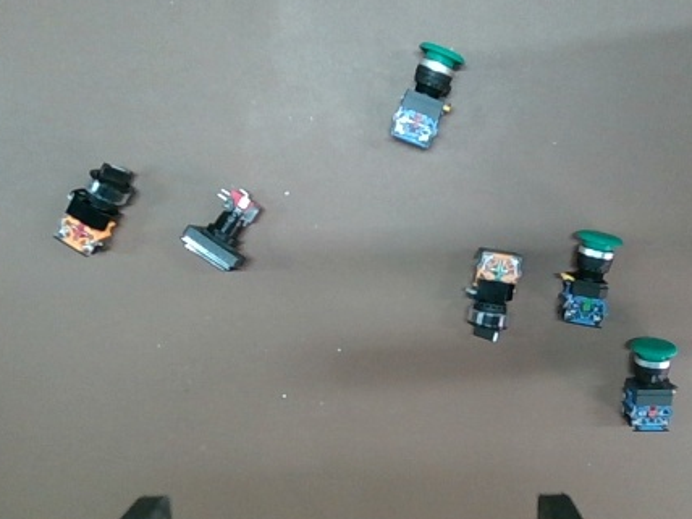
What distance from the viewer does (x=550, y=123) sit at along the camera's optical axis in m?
0.518

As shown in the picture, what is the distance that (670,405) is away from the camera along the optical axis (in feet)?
1.696

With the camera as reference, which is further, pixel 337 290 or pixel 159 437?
pixel 159 437

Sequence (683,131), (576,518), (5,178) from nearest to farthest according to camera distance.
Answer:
(576,518) < (683,131) < (5,178)

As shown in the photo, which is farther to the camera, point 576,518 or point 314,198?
point 314,198

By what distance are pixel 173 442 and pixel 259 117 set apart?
309 mm

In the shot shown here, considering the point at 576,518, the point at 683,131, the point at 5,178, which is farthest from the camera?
the point at 5,178

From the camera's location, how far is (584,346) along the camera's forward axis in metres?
0.543

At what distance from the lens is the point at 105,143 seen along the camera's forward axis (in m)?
0.554

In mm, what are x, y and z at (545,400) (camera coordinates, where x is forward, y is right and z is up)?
(554, 182, -128)

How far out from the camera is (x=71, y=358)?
1.929 ft

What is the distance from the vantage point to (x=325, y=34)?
52.4 cm

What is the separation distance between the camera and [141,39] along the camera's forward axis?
0.538 meters

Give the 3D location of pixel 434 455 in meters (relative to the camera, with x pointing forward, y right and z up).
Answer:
(0.571, 0.082, -0.183)

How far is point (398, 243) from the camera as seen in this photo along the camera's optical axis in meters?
0.545

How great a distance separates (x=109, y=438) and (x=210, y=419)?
100 millimetres

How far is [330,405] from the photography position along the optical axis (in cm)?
57.3

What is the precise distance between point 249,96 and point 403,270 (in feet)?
0.645

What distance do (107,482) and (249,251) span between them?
267 millimetres

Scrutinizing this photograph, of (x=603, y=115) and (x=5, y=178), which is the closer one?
(x=603, y=115)

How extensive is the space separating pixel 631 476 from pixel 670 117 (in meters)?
0.326

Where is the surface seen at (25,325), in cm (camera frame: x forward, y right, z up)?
(58.7, -29.1, -6.1)

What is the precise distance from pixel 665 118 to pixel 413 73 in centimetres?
21.5
